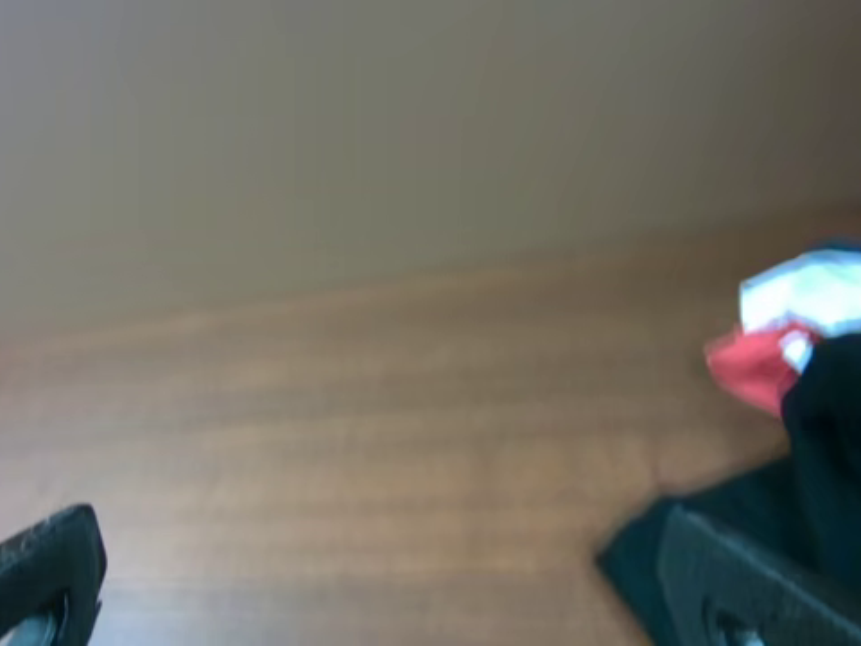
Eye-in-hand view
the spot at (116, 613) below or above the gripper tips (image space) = below
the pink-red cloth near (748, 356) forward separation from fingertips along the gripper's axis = 0.27 m
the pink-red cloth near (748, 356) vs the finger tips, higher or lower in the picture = higher
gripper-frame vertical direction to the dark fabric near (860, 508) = down
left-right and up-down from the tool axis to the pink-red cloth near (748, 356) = 0.24 m right, then 0.11 m down
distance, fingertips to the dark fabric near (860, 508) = 0.30 m
